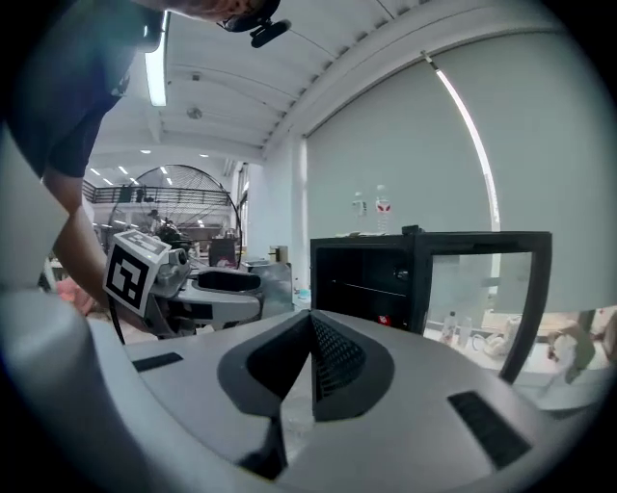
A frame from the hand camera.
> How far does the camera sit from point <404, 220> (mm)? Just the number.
951
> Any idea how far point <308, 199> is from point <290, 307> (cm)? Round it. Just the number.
144
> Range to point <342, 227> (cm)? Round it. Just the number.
143
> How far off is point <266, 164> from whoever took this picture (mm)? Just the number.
2640
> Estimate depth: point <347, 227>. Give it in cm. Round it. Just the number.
138
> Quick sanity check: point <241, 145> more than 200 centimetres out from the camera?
Yes
